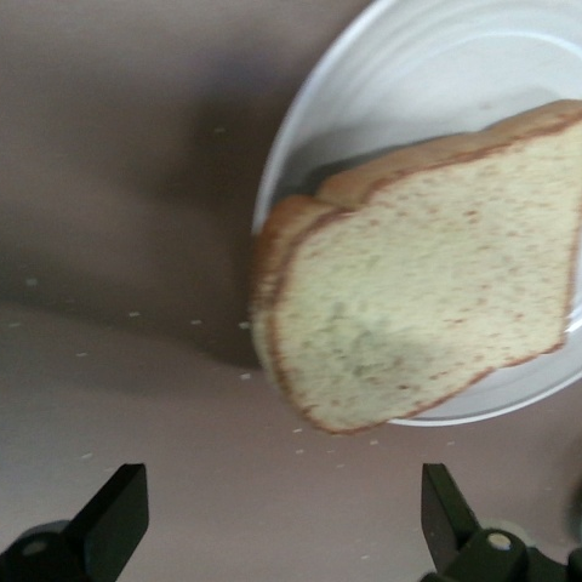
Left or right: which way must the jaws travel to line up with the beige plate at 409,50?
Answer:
Right
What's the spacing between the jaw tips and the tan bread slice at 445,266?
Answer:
9.4 centimetres
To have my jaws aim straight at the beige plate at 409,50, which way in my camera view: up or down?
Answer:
Up
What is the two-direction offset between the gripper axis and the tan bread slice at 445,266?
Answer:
Right: 5.8 centimetres and up: 7.2 centimetres
